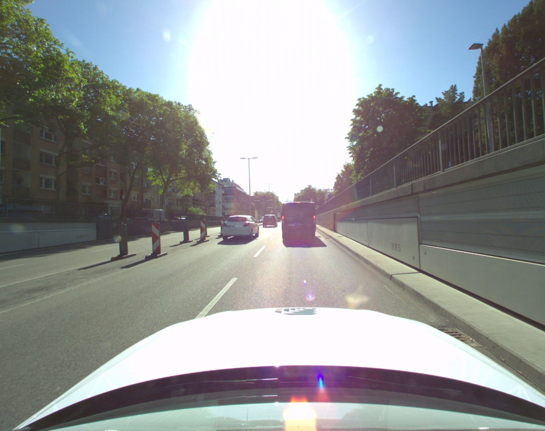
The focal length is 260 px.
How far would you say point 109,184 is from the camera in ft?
131

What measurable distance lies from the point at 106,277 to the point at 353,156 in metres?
27.8

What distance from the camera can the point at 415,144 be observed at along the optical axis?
5.85m

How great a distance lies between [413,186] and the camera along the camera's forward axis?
5426mm

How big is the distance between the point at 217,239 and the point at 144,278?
934 centimetres

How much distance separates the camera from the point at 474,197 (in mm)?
3655

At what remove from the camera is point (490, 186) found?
3.35 meters

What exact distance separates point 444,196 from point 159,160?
102 feet

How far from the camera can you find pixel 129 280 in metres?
6.27

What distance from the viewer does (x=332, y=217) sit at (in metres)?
18.2

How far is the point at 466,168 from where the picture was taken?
143 inches

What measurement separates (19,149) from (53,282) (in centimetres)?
3229

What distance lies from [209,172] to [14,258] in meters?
36.2

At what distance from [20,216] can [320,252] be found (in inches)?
615

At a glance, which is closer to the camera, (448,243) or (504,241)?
(504,241)

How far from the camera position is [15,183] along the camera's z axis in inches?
1113

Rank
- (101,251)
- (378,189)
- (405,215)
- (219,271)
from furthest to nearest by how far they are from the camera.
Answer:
1. (101,251)
2. (378,189)
3. (219,271)
4. (405,215)

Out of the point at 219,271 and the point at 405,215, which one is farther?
the point at 219,271

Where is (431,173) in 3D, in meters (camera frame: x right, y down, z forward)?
(3.47, -0.90, 5.24)

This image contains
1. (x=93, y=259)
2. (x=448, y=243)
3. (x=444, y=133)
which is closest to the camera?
(x=448, y=243)

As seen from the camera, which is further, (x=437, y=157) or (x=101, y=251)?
(x=101, y=251)

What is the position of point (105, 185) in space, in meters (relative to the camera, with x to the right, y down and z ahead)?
(-24.01, -4.32, 39.06)

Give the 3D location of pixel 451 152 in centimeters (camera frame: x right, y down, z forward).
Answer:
(339, -117, 453)
